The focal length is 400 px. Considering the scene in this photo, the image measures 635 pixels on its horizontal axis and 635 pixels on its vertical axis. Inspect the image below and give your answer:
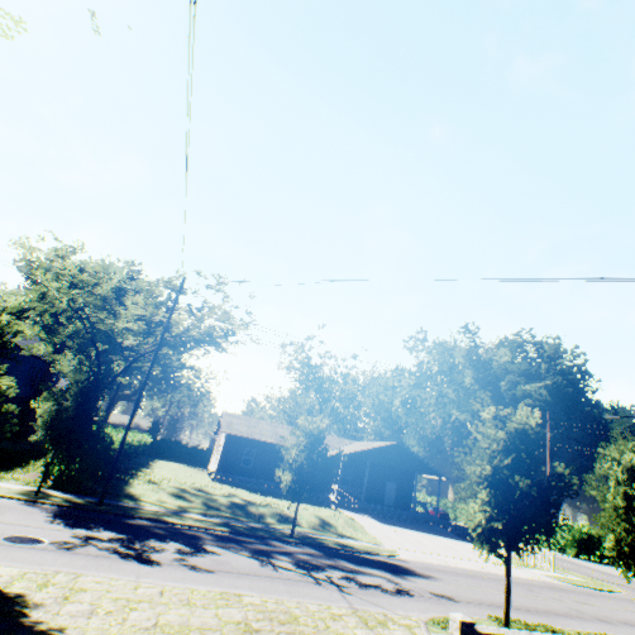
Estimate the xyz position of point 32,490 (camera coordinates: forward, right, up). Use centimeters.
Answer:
(2052, -1356, -825)

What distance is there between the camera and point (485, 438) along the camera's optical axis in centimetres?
1501

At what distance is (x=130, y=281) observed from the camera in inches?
2948

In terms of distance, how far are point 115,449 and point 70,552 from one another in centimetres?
1922

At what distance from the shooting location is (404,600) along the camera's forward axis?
14.2 m

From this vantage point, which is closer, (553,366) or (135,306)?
(135,306)

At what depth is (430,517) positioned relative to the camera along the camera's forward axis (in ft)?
122

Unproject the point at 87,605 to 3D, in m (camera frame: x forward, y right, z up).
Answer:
(9.10, -4.82, -6.09)

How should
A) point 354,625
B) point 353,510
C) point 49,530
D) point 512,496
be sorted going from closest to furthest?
point 354,625, point 512,496, point 49,530, point 353,510

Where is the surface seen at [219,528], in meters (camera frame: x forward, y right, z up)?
(20.19, -4.63, -10.13)

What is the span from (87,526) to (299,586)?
8.39 m

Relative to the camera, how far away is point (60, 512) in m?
17.4

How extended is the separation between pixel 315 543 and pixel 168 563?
9930 millimetres

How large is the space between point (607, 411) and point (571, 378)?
8301 millimetres

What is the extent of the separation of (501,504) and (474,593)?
273 inches

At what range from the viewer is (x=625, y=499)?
15.4 meters

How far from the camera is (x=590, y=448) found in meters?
68.2

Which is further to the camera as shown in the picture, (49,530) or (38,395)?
(38,395)

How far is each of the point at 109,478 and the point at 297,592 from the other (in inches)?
469

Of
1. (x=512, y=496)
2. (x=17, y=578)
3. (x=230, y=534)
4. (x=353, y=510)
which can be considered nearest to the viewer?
(x=17, y=578)

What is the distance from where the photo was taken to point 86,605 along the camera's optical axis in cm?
910

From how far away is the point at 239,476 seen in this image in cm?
3828

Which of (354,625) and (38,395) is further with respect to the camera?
(38,395)
